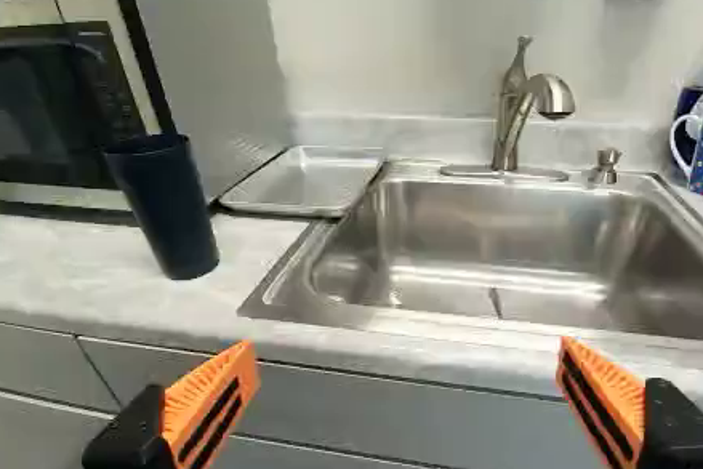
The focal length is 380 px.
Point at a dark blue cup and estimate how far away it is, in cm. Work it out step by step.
Location: (164, 207)
Edge pixels: (142, 136), (185, 279)
Span in pixels = sqrt((185 - 142)^2 + (279 - 136)^2) = 149 px
True span ≈ 18.1 cm
Distance from the camera = focal length * true span / span in pixels = 380 * 18.1 / 149 = 46.2 cm
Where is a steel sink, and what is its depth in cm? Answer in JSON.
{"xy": [518, 255], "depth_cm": 80.6}
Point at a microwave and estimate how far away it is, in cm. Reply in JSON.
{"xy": [103, 77], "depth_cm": 47.7}
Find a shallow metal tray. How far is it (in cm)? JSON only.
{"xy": [306, 180], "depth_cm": 77.3}
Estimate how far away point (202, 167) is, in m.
0.59
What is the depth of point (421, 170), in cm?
81.9
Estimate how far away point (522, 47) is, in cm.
64.5
